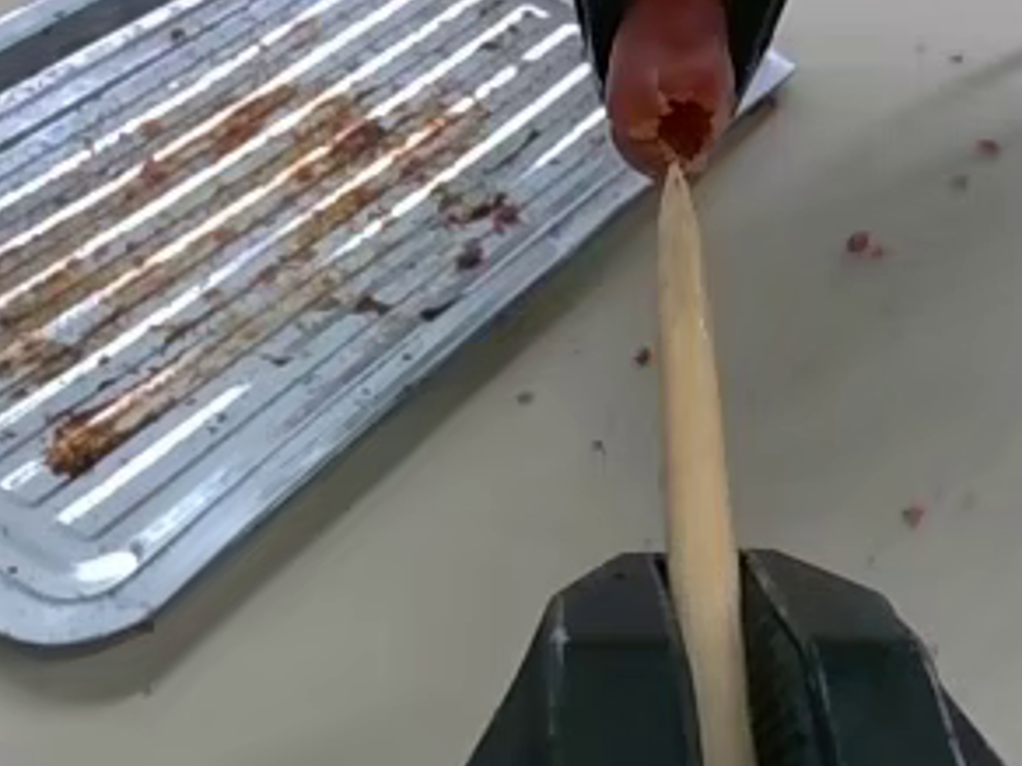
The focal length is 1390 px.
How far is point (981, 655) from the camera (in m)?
0.218
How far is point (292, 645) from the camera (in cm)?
21.5
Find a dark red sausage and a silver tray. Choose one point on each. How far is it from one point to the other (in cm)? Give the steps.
Dark red sausage: at (666, 92), depth ≈ 16.9 cm
Silver tray: at (47, 309), depth ≈ 24.9 cm
Difference across the image ≈ 10.9 cm
Depth difference = 24.9 - 16.9 = 8.0 cm
Distance = √(difference across the image² + depth difference²) = √(10.9² + 8.0²) = 13.5 cm
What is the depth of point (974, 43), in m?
0.363
